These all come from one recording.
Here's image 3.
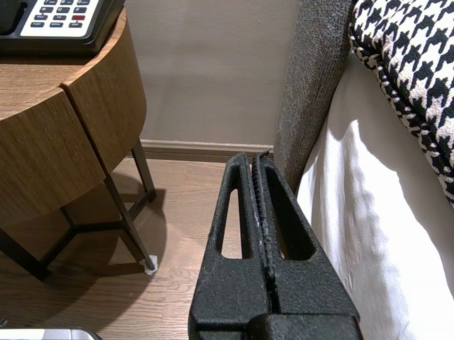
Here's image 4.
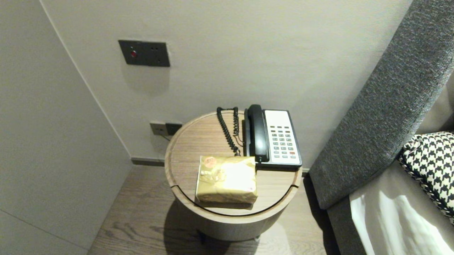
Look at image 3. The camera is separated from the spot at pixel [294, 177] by 20.2 inches.
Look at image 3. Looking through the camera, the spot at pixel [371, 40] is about 11.2 inches away.
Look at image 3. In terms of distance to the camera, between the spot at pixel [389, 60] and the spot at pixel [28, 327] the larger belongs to the spot at pixel [28, 327].
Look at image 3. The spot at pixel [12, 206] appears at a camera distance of 13.8 inches.
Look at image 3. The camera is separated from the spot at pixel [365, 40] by 11.5 inches.
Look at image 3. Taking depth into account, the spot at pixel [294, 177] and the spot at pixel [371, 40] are 10.4 inches apart.
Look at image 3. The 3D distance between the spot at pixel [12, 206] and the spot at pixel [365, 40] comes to 16.8 inches.
